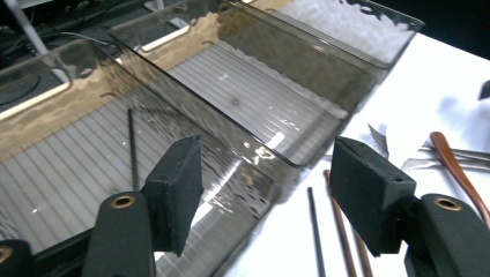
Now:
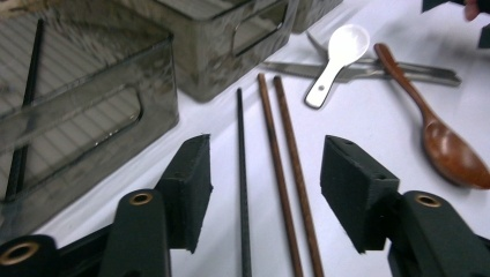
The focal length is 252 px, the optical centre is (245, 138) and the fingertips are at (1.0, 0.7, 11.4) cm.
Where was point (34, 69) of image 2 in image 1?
[135, 169]
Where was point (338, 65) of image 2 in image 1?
[399, 160]
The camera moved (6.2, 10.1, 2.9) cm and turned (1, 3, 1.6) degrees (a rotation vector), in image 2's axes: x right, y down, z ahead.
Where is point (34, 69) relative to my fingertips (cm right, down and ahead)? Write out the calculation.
Match in image 1: (135, 169)
Lens distortion: small
Corrected for the turn = (135, 169) rotated by (-1, -3, -1.6) degrees = (120, 178)
Parallax in y = 178 - 69 = 109 px
Pixels from centre = 178 - 138 = 40 px
Depth = (focal length · move down - pixels from centre · move ahead) / parallax = (252 · 10.1 - 40 · 2.9) / 109 = (2545.2 - 116) / 109 = 2429.2 / 109 = 22.3 cm
Right of the camera ≈ -18.9 cm
Down from the camera ≈ -6.2 cm
Offset = (right, down, depth) - fingertips = (-18.9, -6.2, 22.3) - (1.0, 0.7, 11.4) = (-19.9, -6.9, 10.9) cm
Between the fingers? no
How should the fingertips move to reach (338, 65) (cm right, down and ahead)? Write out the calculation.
Match in image 1: (399, 160)
Lens distortion: small
Corrected for the turn = (399, 160) rotated by (-1, -3, -1.6) degrees = (382, 160)
Parallax in y = 160 - 65 = 95 px
Pixels from centre = 160 - 138 = 22 px
Depth = (focal length · move down - pixels from centre · move ahead) / parallax = (252 · 10.1 - 22 · 2.9) / 95 = (2545.2 - 63.8) / 95 = 2481.4 / 95 = 26.1 cm
Right of the camera = (x - centre x) · depth / focal length = (338 - 245) · 26.1 / 252 = 9.6 cm
Down from the camera = (y - centre y) · depth / focal length = (65 - 138) · 26.1 / 252 = -7.6 cm
Offset = (right, down, depth) - fingertips = (9.6, -7.6, 26.1) - (1.0, 0.7, 11.4) = (8.6, -8.3, 14.7) cm
Between the fingers? no
